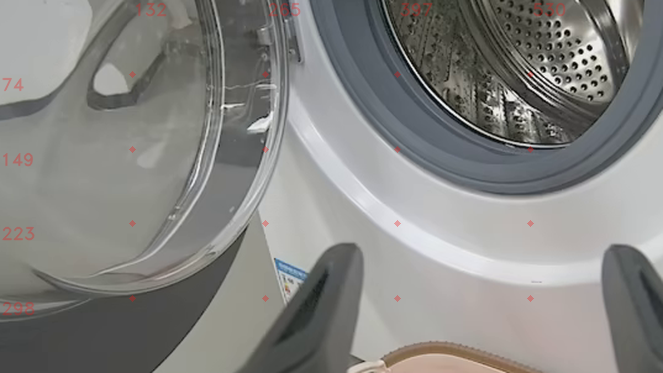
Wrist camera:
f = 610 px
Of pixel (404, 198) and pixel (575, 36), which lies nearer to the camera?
That would be pixel (404, 198).

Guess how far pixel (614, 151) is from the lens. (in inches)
I'd estimate 15.5 inches.

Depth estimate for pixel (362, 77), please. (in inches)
Approximately 20.8 inches.

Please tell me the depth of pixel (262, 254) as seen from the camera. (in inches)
38.3 inches.

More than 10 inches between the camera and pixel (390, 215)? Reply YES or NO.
YES

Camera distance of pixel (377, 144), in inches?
That's 22.1 inches.

